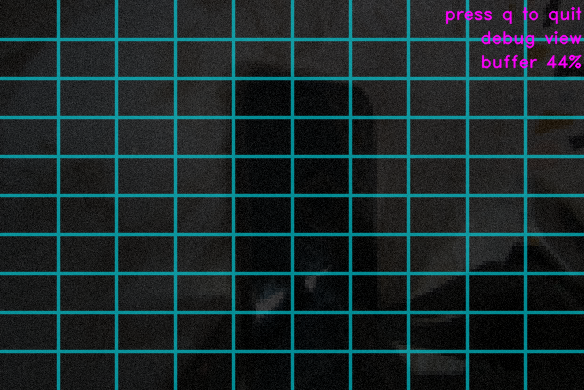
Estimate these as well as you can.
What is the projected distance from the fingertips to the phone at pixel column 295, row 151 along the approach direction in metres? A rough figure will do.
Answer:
approximately 0.04 m
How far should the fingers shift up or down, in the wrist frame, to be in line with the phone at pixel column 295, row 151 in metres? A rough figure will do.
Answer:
up: 0.05 m
